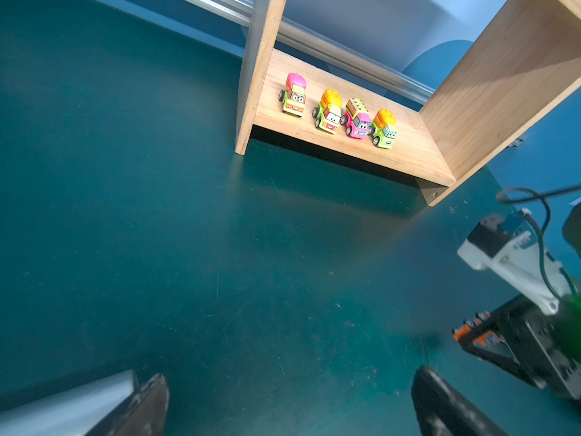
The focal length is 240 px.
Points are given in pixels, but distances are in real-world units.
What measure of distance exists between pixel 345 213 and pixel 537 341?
0.780 ft

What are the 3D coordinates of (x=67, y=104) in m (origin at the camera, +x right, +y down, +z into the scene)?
(-0.257, -0.121, 0.291)

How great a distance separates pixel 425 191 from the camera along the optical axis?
49.5cm

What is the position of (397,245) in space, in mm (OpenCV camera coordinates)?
(167, 43, 382)

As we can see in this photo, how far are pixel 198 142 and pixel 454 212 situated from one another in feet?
1.672

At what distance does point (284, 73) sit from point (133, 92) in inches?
8.55

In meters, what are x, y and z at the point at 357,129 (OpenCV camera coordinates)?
(0.096, -0.116, 0.365)

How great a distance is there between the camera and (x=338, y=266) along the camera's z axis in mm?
312

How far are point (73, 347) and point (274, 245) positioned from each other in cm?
19.4

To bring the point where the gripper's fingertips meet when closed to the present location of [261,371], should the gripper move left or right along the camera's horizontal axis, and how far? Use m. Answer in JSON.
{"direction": "left", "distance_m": 0.024}

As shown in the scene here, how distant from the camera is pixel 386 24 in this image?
54.0 centimetres

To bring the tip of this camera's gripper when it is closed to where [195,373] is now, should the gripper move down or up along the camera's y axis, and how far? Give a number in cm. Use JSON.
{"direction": "down", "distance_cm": 6.1}

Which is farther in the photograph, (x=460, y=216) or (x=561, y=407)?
(x=460, y=216)

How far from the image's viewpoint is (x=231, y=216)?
0.954 ft

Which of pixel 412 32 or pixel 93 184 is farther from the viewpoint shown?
pixel 412 32

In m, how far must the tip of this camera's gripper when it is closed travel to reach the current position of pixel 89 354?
0.174

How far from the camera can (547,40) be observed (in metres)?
0.366

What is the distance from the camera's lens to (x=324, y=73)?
468mm

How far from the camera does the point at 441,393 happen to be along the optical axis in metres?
0.073

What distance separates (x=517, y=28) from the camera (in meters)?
0.402

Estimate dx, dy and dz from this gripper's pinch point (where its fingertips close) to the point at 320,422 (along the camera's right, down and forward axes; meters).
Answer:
(0.029, 0.112, 0.115)

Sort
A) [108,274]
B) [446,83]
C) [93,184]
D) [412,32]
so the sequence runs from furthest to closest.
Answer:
[412,32]
[446,83]
[93,184]
[108,274]

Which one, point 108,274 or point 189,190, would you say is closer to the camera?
point 108,274

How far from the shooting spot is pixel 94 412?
0.436 ft

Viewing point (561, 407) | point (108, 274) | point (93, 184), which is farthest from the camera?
point (561, 407)

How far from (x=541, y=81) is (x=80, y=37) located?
65.1 centimetres

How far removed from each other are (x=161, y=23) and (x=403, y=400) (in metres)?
0.652
